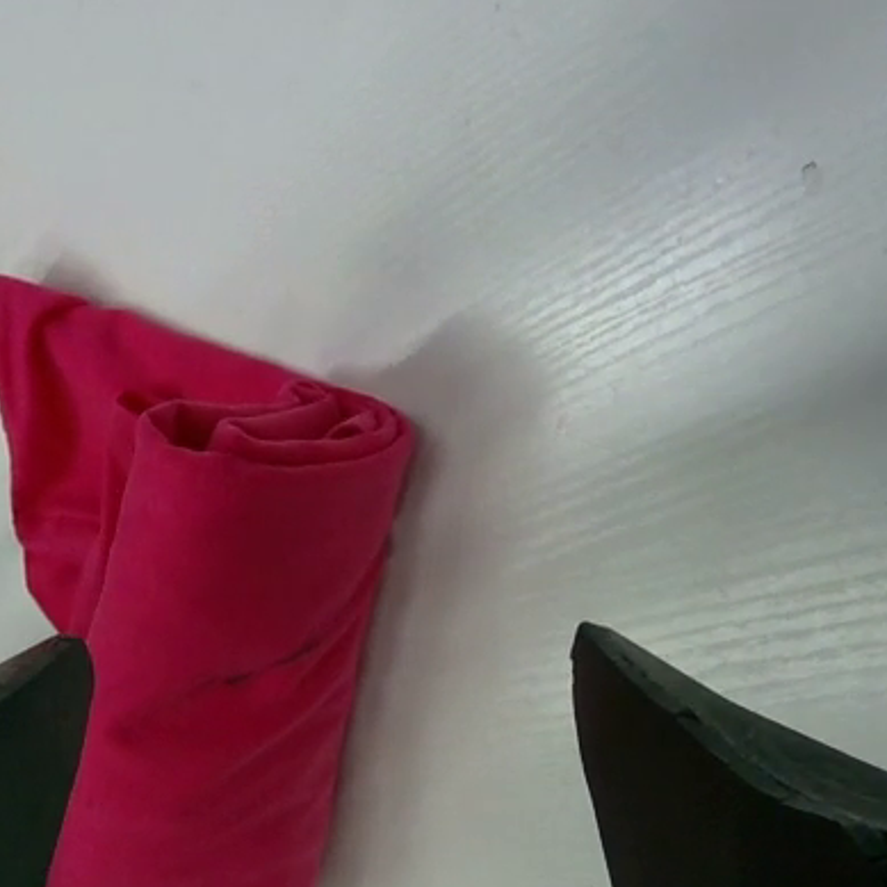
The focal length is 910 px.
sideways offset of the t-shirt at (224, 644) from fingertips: left: 30 mm
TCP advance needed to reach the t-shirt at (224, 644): 49 mm
